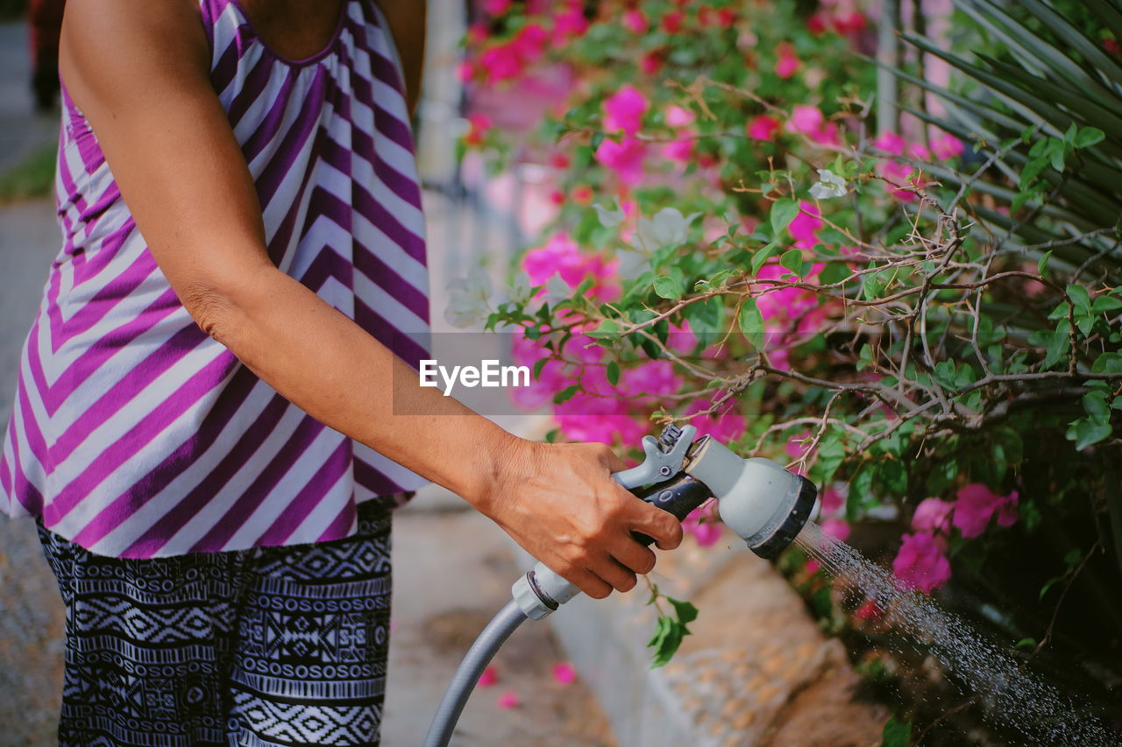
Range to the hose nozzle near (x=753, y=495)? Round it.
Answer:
Around 0.90 m.
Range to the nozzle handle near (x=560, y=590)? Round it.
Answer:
Around 0.92 m.
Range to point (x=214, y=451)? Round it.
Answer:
Around 1.10 m.
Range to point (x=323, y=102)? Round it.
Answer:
Around 1.11 m.
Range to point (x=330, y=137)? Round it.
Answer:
Around 1.14 m.
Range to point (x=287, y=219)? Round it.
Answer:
Around 1.09 m.
